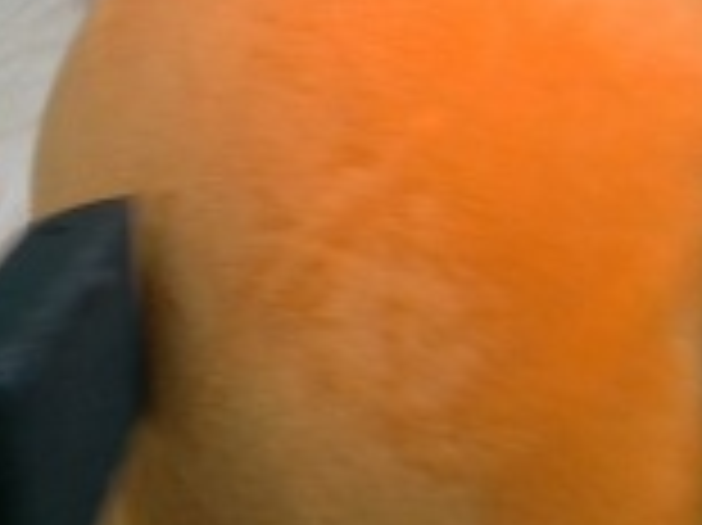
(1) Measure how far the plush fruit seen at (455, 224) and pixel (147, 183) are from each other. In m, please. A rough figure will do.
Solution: 0.03
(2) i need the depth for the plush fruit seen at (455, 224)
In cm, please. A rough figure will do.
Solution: 9
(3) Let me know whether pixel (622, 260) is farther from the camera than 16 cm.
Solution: No
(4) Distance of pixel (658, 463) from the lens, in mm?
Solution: 87
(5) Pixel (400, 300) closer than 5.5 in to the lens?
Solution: Yes
